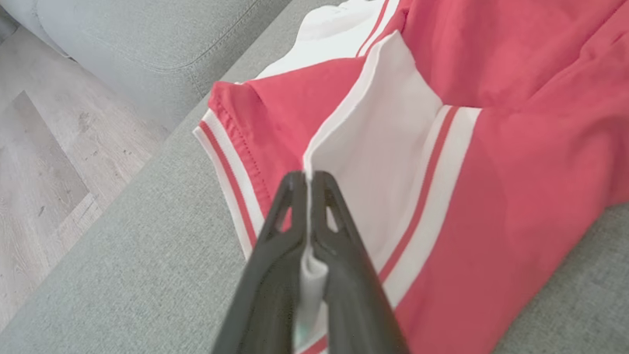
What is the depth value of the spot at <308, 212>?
about 9.0cm
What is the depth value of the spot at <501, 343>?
about 13.9cm
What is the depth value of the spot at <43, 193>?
about 116.2cm
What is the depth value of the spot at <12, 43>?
about 252.8cm
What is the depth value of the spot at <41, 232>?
about 104.8cm
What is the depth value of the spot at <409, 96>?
about 16.4cm
